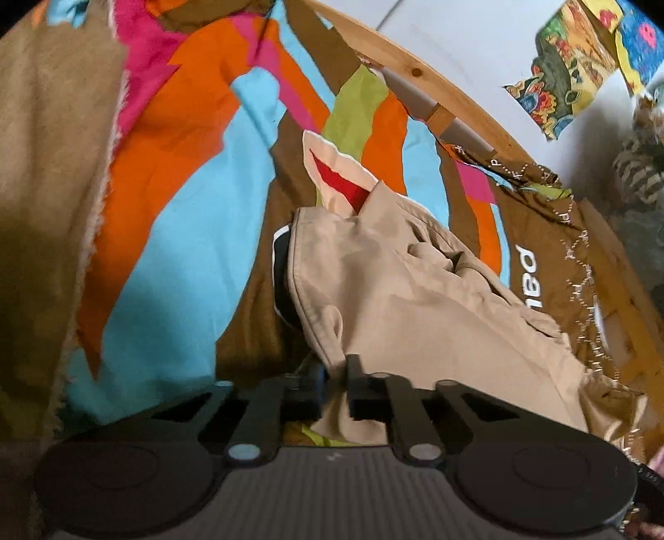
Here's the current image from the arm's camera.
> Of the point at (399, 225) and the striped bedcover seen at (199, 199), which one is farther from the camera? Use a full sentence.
Between the point at (399, 225) and the striped bedcover seen at (199, 199), the one that lies farther from the camera is the point at (399, 225).
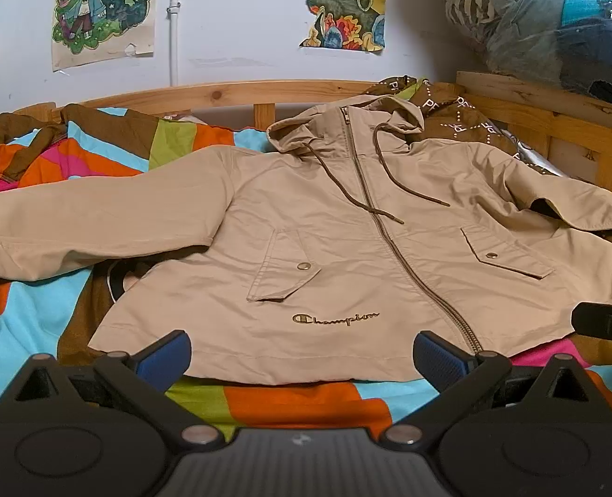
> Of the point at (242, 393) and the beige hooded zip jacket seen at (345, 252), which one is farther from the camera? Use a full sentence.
Between the point at (242, 393) and the beige hooded zip jacket seen at (345, 252), the one that lies farther from the camera is the beige hooded zip jacket seen at (345, 252).
